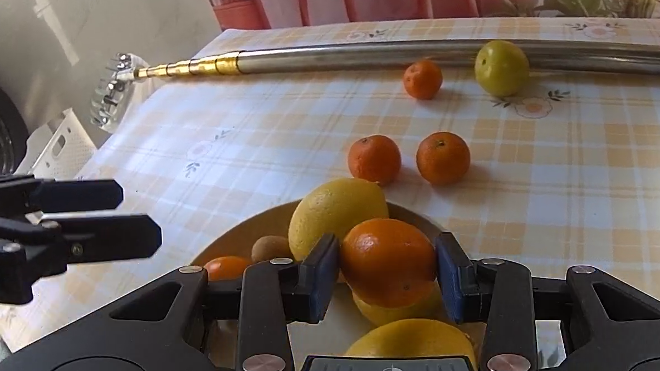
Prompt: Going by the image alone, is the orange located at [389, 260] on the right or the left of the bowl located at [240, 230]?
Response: right

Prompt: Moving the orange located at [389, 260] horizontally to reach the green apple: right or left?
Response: right

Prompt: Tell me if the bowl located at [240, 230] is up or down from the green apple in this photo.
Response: down

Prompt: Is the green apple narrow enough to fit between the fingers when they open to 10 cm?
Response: Yes.

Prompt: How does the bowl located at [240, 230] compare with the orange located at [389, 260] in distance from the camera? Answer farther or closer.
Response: farther

